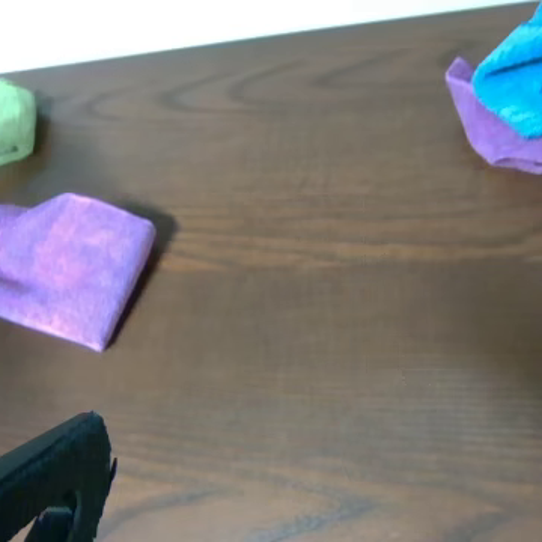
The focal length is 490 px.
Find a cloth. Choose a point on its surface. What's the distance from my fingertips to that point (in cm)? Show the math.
Where the fingertips would meet: at (334, 447), depth ≈ 9.5 cm
Cloth: at (63, 255), depth ≈ 42.1 cm
Ahead = object depth − fingertip depth = 42.1 − 9.5 = 32.6 cm
Right of the fingertips ≈ -23.5 cm
Down from the fingertips ≈ -4.6 cm
Total distance = √(ahead² + right² + down²) = √(32.6² + (-23.5)² + (-4.6)²) = 40.4 cm
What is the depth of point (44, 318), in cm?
40.8
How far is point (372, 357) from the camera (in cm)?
36.2
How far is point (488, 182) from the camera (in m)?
0.43
